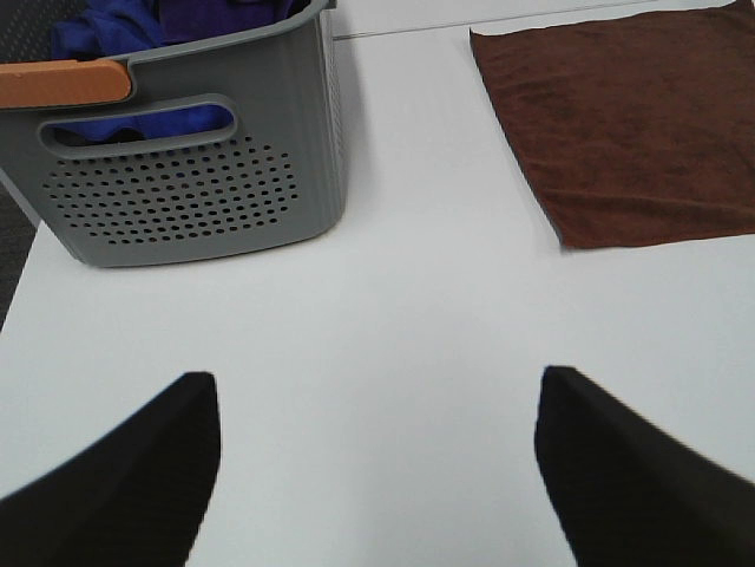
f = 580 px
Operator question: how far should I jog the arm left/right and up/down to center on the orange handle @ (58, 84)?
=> You point straight at the orange handle @ (58, 84) after moving 17.0cm left and 4.7cm up.
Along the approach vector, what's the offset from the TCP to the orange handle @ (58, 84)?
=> In the gripper's forward direction, the gap from the tips to the orange handle @ (58, 84) measures 23.6cm.
